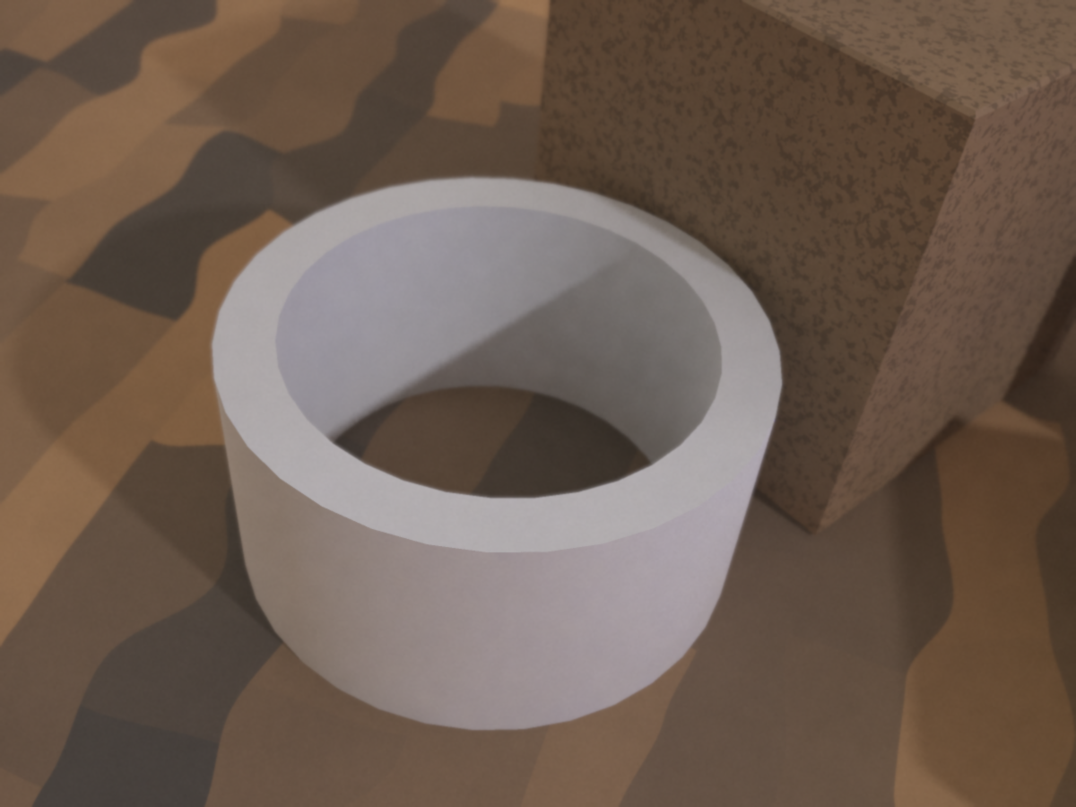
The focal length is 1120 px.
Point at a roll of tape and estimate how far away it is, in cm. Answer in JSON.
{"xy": [476, 568], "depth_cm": 16.0}
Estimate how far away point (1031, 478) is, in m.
0.24
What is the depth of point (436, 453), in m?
0.24
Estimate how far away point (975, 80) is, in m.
0.17
